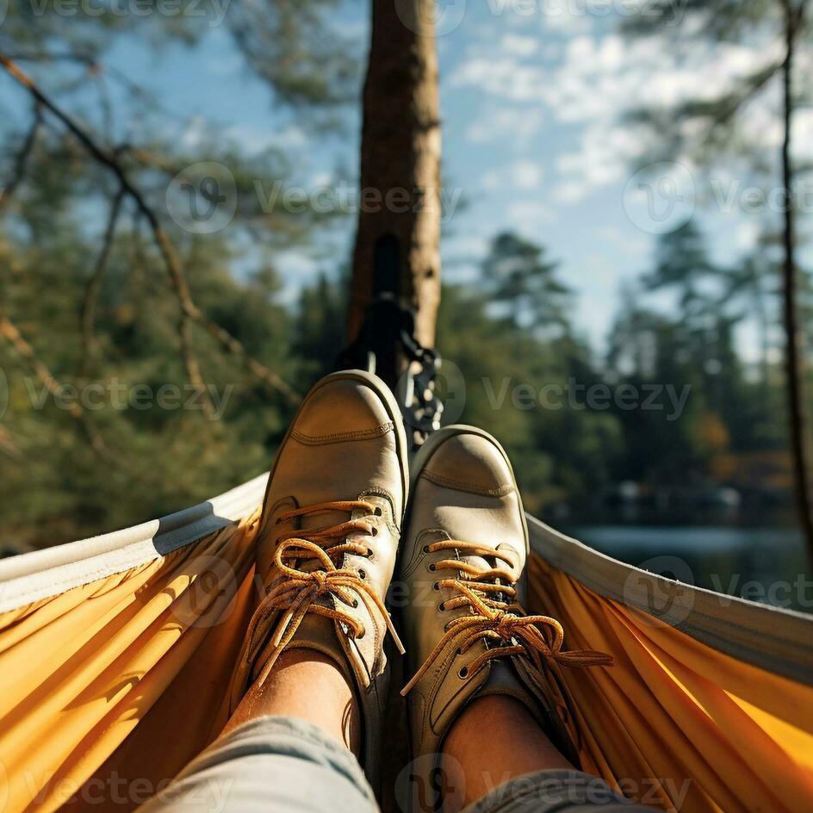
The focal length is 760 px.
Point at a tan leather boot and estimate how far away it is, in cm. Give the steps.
Location: (332, 544)
Edges: (350, 369), (371, 781)
Apparent span = √((371 − 350)² + (781 − 369)²) = 413 px
Real span ≈ 25.0 cm
Depth = focal length × real span ÷ apparent span = 760 × 25.0 ÷ 413 = 46.0 cm
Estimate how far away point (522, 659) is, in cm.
37.3
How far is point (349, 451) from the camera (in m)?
0.491
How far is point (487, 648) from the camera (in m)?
0.375
